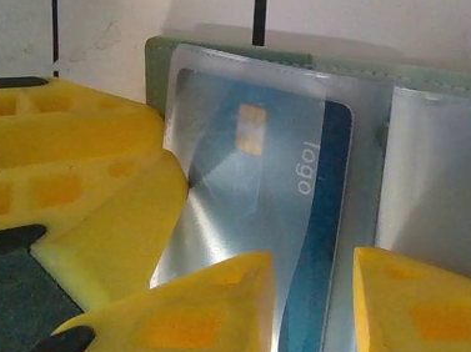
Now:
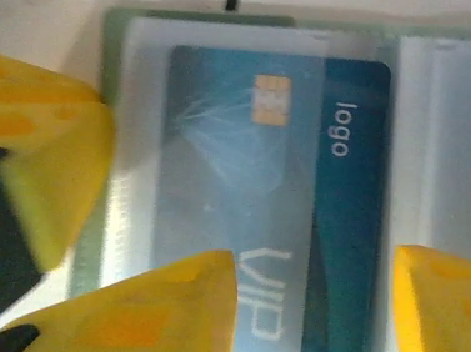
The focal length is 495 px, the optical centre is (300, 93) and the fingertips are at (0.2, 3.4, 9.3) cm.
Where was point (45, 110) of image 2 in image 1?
[99, 166]
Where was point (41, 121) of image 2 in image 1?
[91, 182]
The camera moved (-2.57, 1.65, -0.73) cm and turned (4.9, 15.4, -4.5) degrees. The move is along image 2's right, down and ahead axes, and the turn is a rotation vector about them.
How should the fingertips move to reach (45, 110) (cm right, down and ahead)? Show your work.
Match in image 1: (99, 166)
Lens distortion: small
With the camera's turn undone = (99, 166) rotated by (-4.9, -15.4, 4.5) degrees = (-94, 202)
Shift in x = -94 - 45 = -139 px
Pixels from centre = -94 - 300 = -394 px
Depth = (focal length * move right - pixels from centre * move ahead) / shift = (495 * (-2.57) - (-394) * (-0.73)) / (-139) = (-1272.15 - 287.62) / (-139) = -1559.77 / (-139) = 11.2 cm
Right of the camera = (x - centre x) * depth / focal length = (45 - 300) * 11.2 / 495 = -5.8 cm
Down from the camera = (y - centre y) * depth / focal length = (110 - 93) * 11.2 / 495 = 0.4 cm
Offset = (right, down, depth) - fingertips = (-5.8, 0.4, 11.2) - (0.2, 3.4, 9.3) = (-6.0, -3.0, 1.9) cm
Would the fingertips close on that exact spot? no
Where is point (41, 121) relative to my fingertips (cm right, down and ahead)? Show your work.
Match in image 1: (91, 182)
Lens distortion: small
With the camera's turn undone = (91, 182) rotated by (-4.9, -15.4, 4.5) degrees = (-108, 221)
Shift in x = -108 - 41 = -149 px
Pixels from centre = -108 - 300 = -408 px
Depth = (focal length * move right - pixels from centre * move ahead) / shift = (495 * (-2.57) - (-408) * (-0.73)) / (-149) = (-1272.15 - 297.84) / (-149) = -1569.99 / (-149) = 10.5 cm
Right of the camera = (x - centre x) * depth / focal length = (41 - 300) * 10.5 / 495 = -5.5 cm
Down from the camera = (y - centre y) * depth / focal length = (121 - 93) * 10.5 / 495 = 0.6 cm
Offset = (right, down, depth) - fingertips = (-5.5, 0.6, 10.5) - (0.2, 3.4, 9.3) = (-5.7, -2.8, 1.2) cm
Would the fingertips close on that exact spot? no
